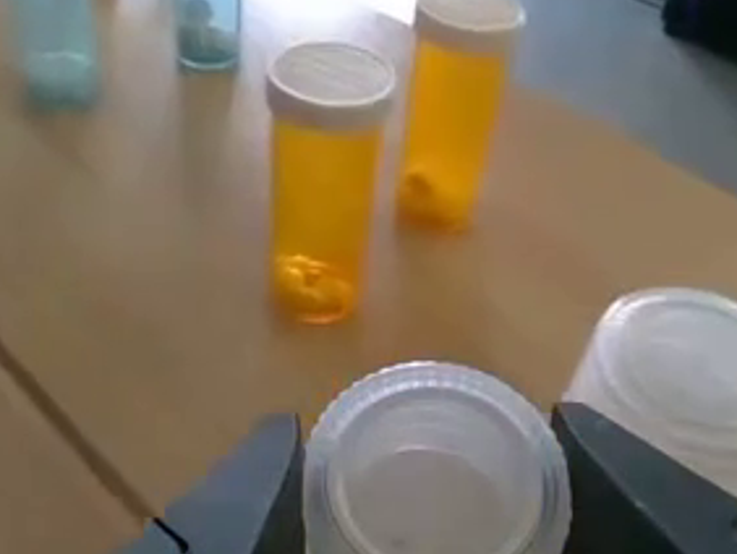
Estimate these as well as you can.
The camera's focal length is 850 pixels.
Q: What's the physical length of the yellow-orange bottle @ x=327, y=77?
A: 6.5 centimeters
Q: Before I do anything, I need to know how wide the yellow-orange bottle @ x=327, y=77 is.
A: 2.1 centimeters
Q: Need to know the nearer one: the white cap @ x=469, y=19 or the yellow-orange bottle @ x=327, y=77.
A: the yellow-orange bottle
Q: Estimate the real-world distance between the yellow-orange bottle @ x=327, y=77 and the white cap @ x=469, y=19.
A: 4.6 centimeters
